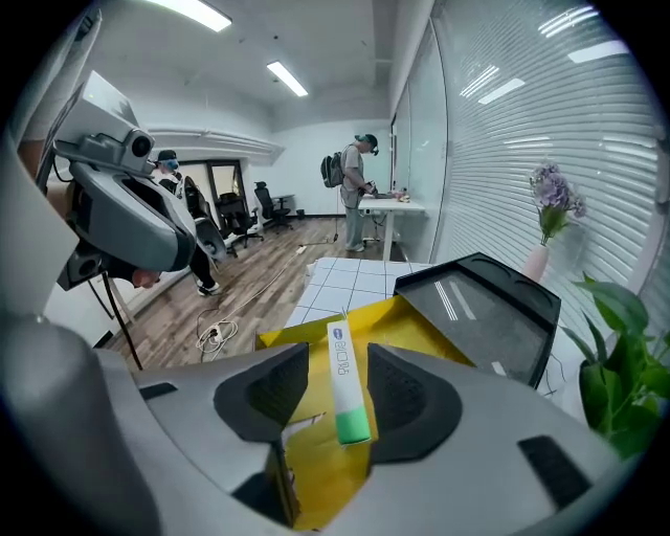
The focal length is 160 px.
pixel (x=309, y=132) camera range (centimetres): 313.0
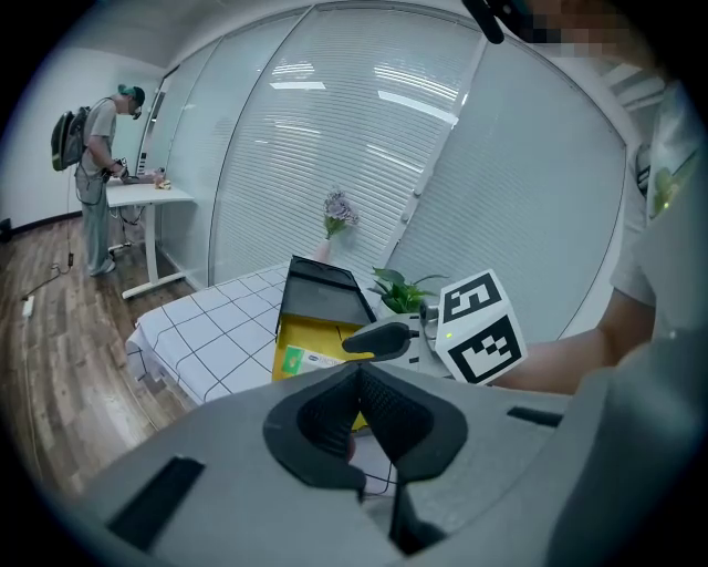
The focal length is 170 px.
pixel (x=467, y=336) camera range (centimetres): 10.6
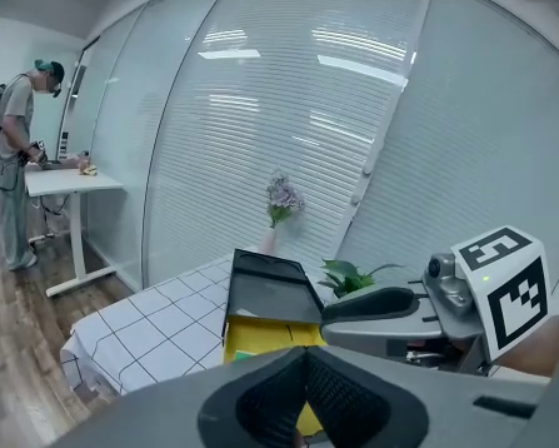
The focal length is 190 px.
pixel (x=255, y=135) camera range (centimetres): 77.3
